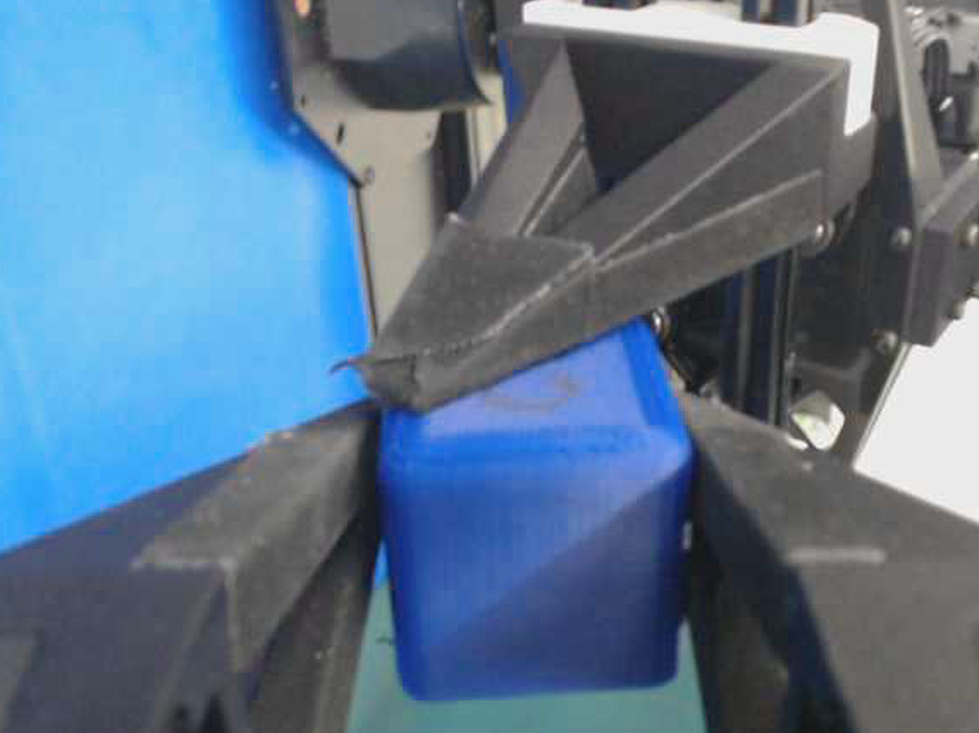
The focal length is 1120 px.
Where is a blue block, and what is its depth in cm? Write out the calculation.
Pixel: (532, 542)
Edges: (527, 370), (551, 692)
Size in pixels = sqrt((551 - 527)^2 + (692 - 370)^2) = 323 px
True size ≈ 3.9 cm
Distance = focal length * true size / size in pixels = 1120 * 3.9 / 323 = 13.5 cm
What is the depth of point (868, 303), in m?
0.215
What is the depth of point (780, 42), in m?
0.167
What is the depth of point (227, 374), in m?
0.538
